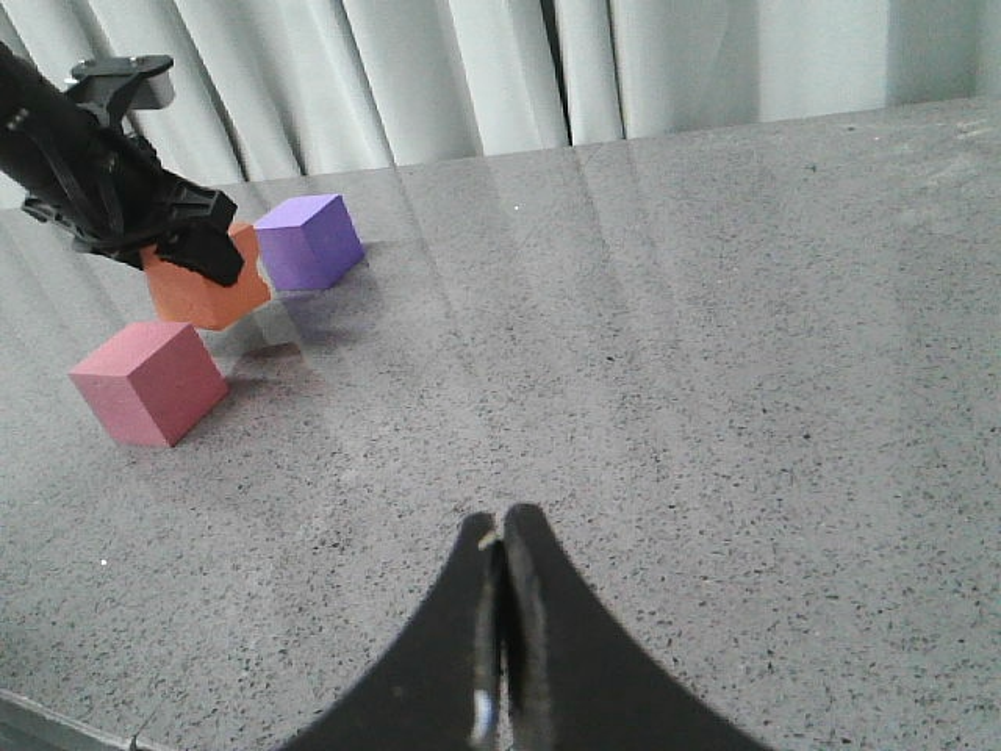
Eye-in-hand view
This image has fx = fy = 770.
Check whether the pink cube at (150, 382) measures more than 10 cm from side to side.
nope
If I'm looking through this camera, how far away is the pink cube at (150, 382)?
~47.9 cm
